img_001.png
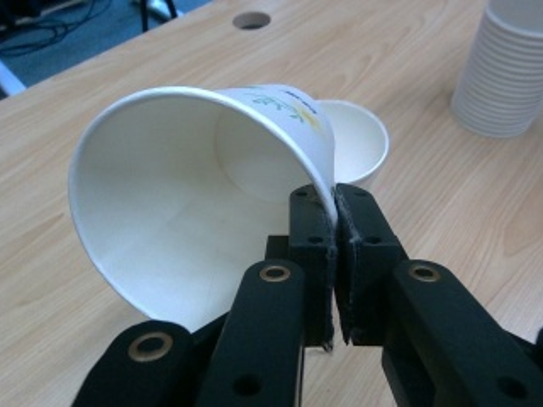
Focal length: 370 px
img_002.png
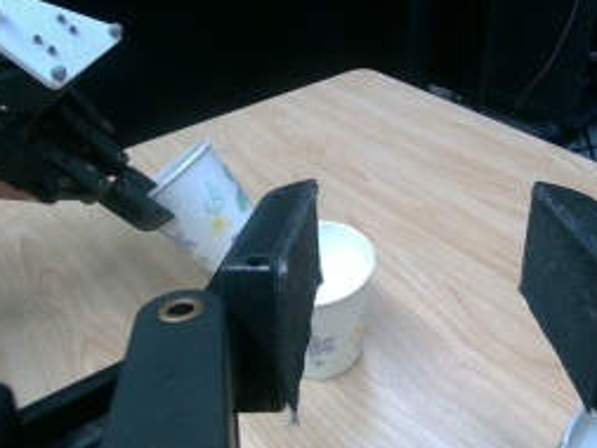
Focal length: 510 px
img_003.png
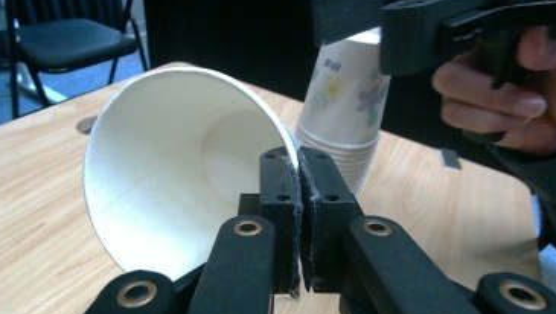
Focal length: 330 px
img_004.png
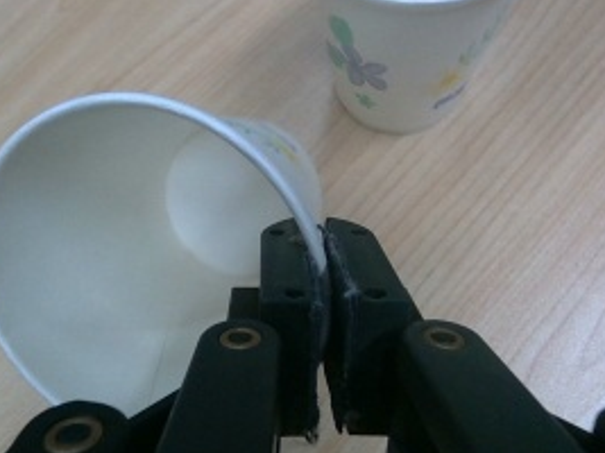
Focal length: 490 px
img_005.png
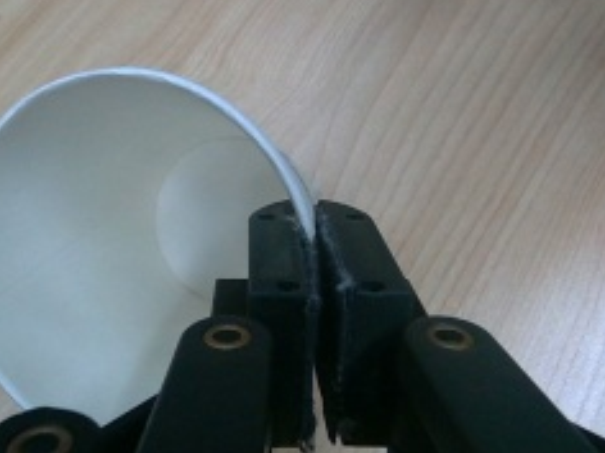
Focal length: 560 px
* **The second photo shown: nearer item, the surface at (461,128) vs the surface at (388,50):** The surface at (461,128)
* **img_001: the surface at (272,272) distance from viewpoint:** 0.075 meters
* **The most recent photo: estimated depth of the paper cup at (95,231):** 0.150 meters
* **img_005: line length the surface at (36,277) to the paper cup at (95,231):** 0.021 meters
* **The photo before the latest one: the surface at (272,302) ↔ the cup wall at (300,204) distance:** 0.021 meters
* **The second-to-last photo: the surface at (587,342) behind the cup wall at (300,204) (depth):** 0.081 meters
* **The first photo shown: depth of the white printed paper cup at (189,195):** 0.170 meters
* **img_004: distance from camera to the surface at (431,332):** 0.076 meters
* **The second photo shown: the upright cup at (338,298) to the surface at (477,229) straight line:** 0.205 meters
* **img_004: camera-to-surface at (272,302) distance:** 0.078 meters
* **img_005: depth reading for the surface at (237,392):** 0.062 meters
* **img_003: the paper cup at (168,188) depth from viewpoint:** 0.158 meters
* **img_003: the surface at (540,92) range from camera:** 0.195 meters
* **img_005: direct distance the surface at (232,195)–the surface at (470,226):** 0.083 meters
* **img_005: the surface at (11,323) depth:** 0.127 meters
